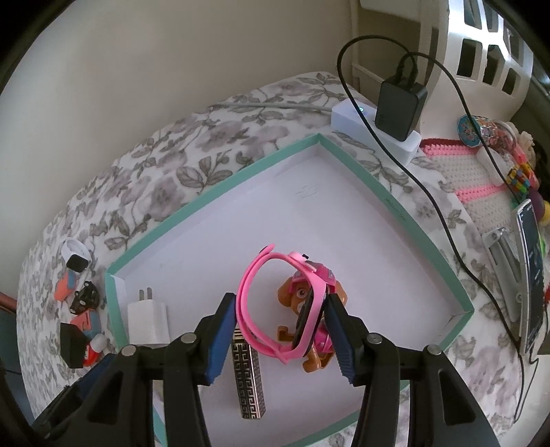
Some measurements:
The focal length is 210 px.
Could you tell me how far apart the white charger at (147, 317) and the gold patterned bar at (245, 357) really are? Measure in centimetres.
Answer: roughly 9.5 centimetres
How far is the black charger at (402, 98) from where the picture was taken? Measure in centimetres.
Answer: 14.1 centimetres or so.
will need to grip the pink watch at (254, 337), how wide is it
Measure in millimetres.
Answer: Close to 49 millimetres.
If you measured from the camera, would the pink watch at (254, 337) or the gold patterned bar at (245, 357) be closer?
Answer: Looks like the pink watch.
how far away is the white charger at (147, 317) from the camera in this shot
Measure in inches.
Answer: I'd estimate 6.0 inches.
